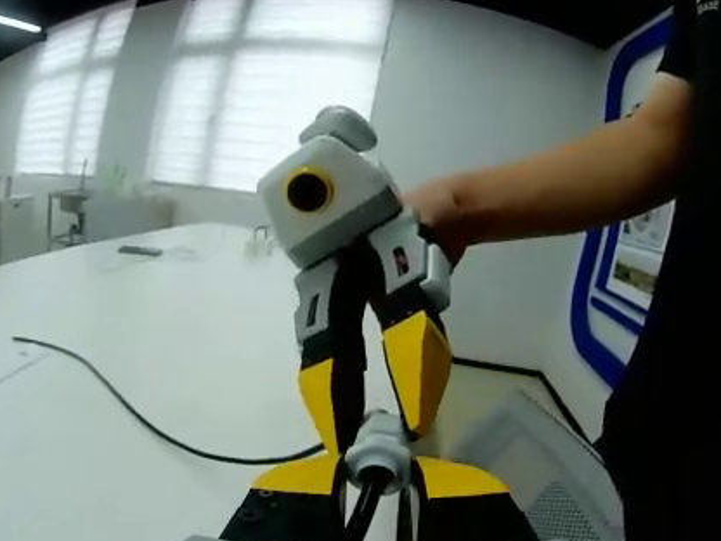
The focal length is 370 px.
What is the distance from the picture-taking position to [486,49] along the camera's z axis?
6.878 feet

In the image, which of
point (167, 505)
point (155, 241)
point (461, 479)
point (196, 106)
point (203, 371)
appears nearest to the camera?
point (461, 479)

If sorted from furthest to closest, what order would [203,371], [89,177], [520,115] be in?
[89,177] → [520,115] → [203,371]

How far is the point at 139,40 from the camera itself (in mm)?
2433

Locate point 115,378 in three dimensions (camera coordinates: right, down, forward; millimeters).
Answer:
(-365, 152, 436)

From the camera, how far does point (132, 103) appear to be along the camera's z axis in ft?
8.344

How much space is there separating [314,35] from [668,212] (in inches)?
98.40

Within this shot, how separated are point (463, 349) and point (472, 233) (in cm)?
240.3

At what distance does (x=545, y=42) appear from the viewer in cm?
200.4

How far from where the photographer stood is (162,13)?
236.4cm

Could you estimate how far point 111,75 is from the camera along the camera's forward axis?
252.5 centimetres

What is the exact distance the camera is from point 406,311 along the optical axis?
16.1 cm

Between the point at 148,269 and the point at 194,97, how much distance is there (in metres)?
2.128

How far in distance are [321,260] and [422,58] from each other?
2471 mm

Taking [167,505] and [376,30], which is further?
[376,30]

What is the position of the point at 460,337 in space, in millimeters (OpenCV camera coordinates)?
(707, 471, 2510)

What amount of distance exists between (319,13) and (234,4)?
773mm

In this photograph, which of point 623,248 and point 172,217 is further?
point 172,217

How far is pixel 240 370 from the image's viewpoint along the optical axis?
0.556 m

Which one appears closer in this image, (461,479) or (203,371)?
(461,479)

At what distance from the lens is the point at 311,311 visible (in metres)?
0.202

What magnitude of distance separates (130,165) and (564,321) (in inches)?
142.65

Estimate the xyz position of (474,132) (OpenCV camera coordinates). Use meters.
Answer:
(0.735, -0.917, 2.218)
